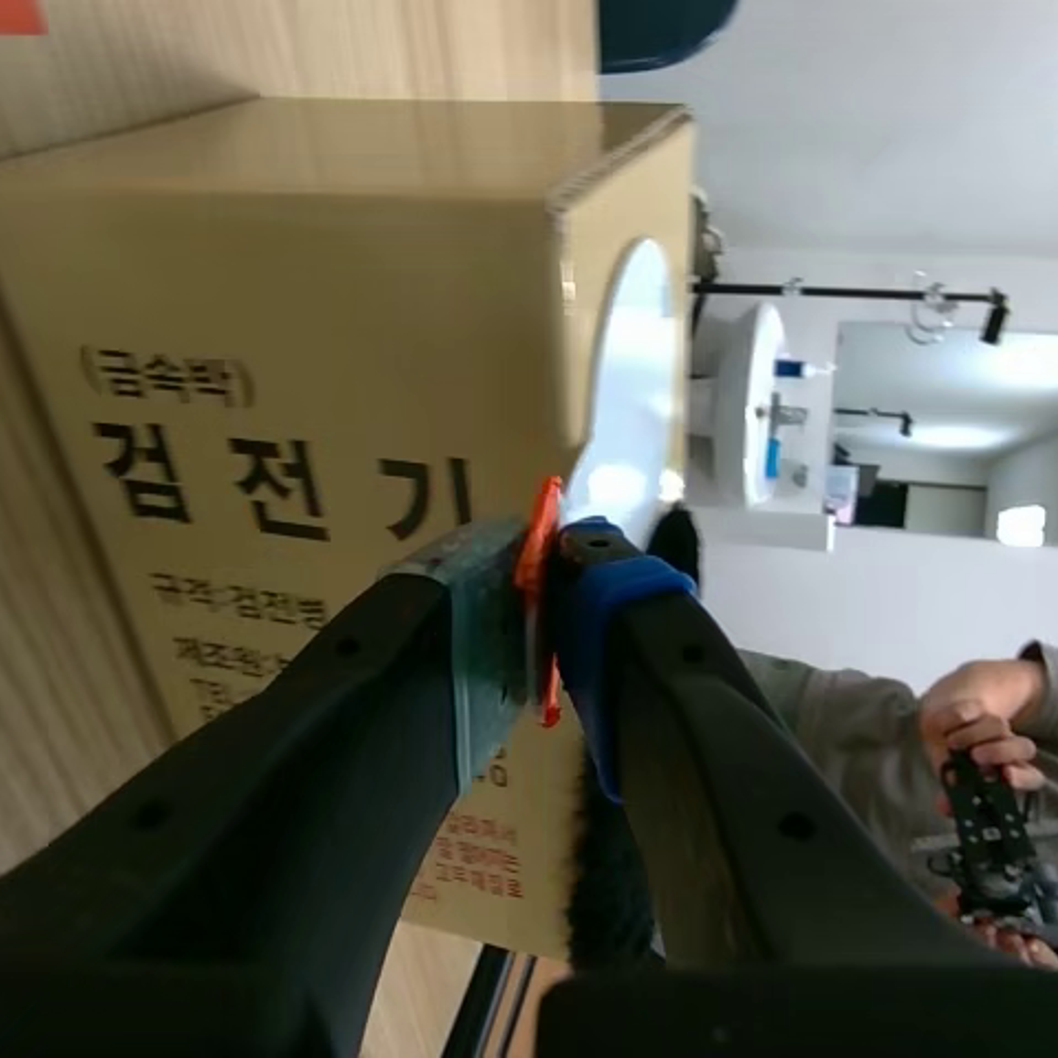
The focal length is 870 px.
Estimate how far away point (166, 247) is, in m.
0.126
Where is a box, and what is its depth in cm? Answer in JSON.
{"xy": [307, 318], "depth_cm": 12.6}
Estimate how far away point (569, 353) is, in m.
0.124
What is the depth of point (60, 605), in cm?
17.1
